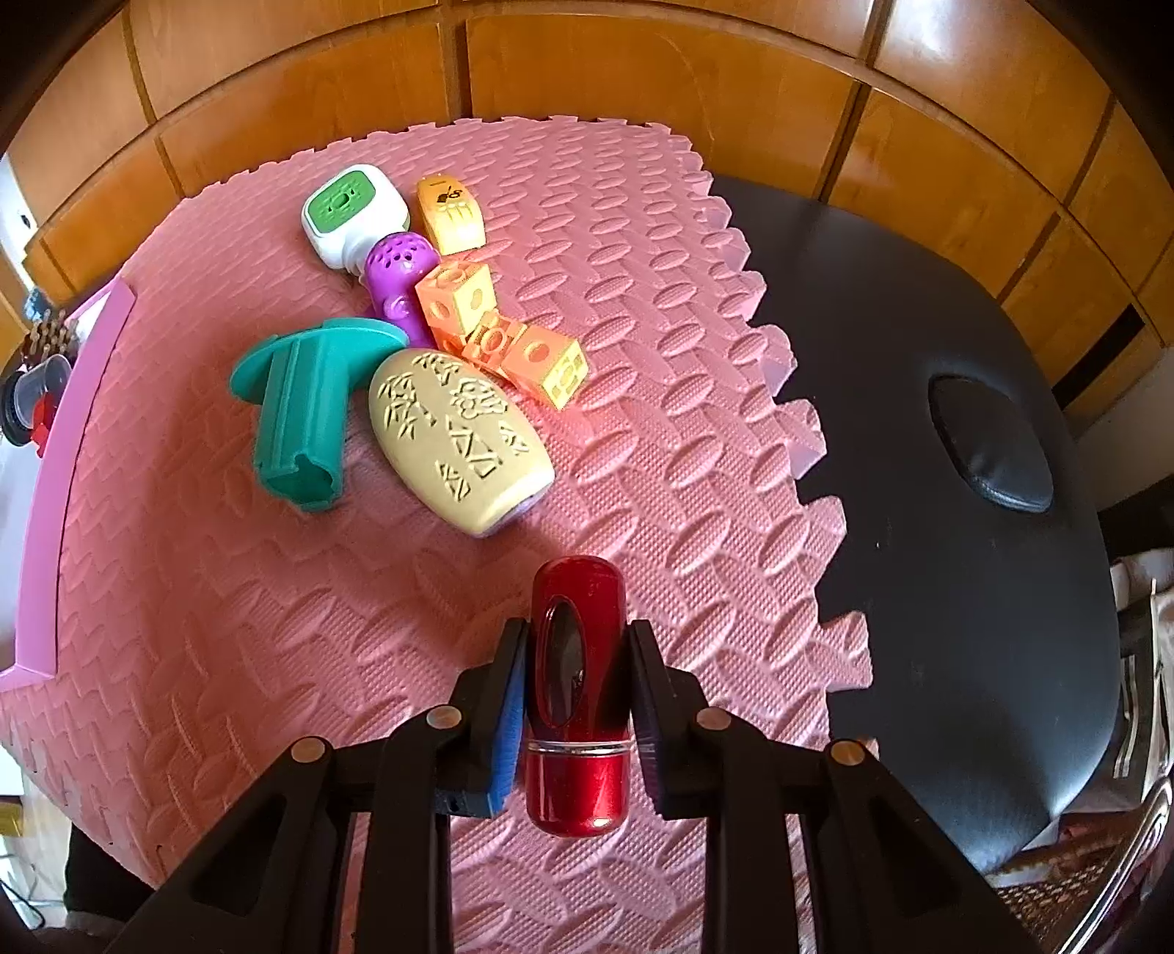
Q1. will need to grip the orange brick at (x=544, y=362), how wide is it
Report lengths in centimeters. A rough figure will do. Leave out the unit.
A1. 3

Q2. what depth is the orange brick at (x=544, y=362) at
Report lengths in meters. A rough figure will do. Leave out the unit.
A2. 0.14

